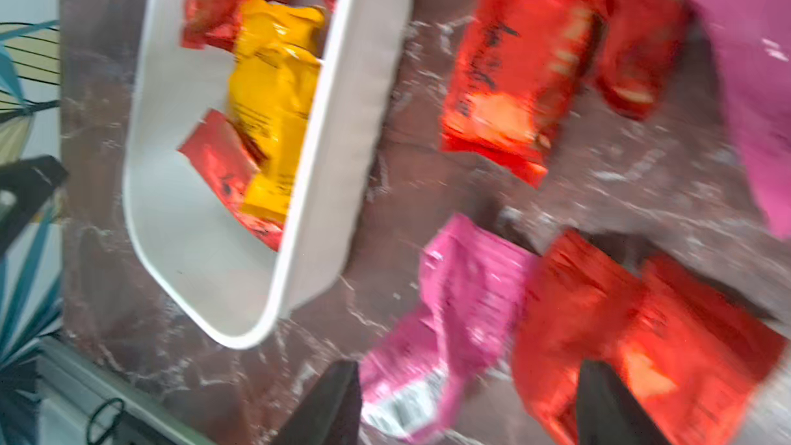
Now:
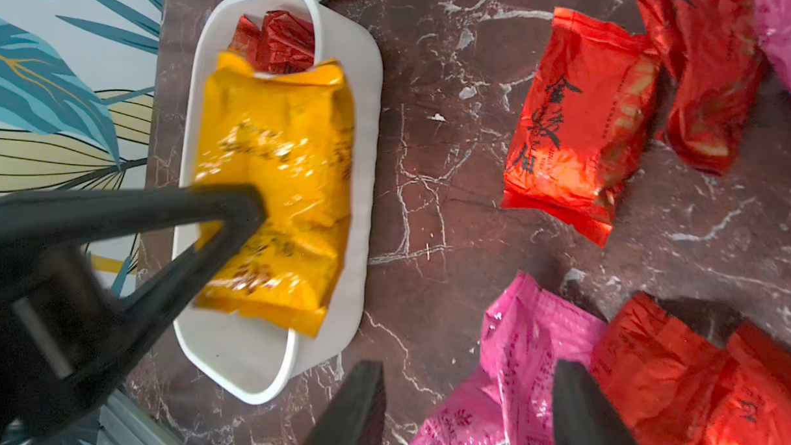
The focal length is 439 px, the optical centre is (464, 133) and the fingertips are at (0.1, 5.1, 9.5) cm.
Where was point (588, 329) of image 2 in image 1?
[521, 263]
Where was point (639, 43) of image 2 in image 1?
out of view
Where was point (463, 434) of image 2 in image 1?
[403, 362]
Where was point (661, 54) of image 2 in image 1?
out of view
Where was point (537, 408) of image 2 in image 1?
[471, 334]
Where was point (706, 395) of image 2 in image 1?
[620, 316]
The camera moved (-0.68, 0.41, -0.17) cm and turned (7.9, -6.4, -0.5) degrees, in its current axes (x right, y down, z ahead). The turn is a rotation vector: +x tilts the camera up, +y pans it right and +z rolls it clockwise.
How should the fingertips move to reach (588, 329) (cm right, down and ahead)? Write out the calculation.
Match in image 1: (521, 263)
Lens distortion: small
Without the rotation = (521, 263) rotated by (-7.9, 6.4, 0.5) degrees = (575, 337)
Shift in x = 575 - 588 = -13 px
Pixels from centre = 575 - 464 = 111 px
Depth = (focal length * move right - pixels from centre * move ahead) / shift = (439 * (-0.68) - 111 * (-0.17)) / (-13) = (-298.52 - (-18.87)) / (-13) = -279.65 / (-13) = 21.5 cm
Right of the camera ≈ 6.1 cm
Down from the camera ≈ 9.0 cm
Offset = (right, down, depth) - fingertips = (6.1, 9.0, 21.5) - (0.1, 5.1, 9.5) = (6.0, 3.9, 12.0) cm
Between the fingers? no
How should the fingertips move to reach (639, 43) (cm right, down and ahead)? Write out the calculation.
Match in image 1: out of view, so can't triangulate
Estimated depth ≈ 20.0 cm
Right of the camera ≈ 8.0 cm
Down from the camera ≈ -3.8 cm
Offset = (right, down, depth) - fingertips = (8.0, -3.8, 20.0) - (0.1, 5.1, 9.5) = (7.9, -8.9, 10.5) cm
Between the fingers? no
